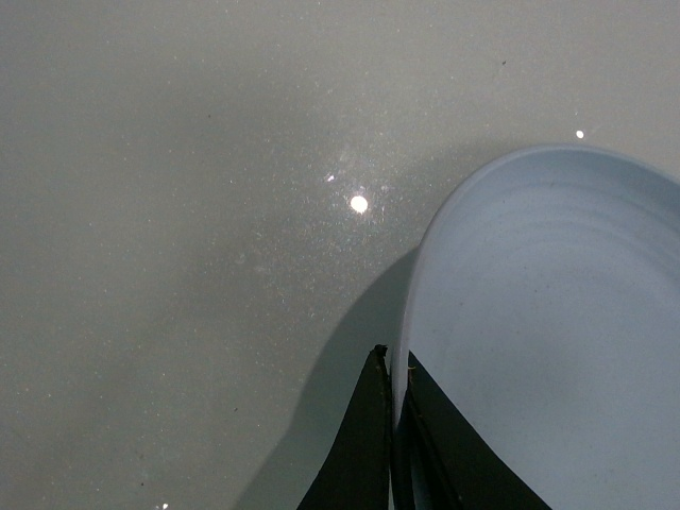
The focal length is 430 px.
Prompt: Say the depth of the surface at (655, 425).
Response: 13.9 centimeters

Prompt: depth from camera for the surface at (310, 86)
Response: 16.5 centimeters

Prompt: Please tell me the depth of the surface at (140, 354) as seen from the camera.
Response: 12.1 centimeters

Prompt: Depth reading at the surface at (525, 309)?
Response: 13.9 centimeters

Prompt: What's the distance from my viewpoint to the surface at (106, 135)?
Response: 13.9 centimeters

